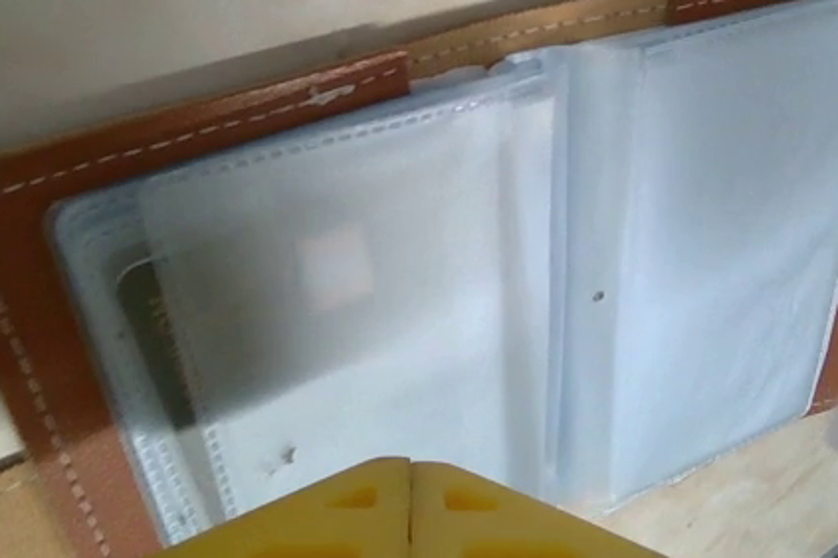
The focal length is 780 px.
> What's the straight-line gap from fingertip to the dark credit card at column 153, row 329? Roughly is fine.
Something like 4cm.
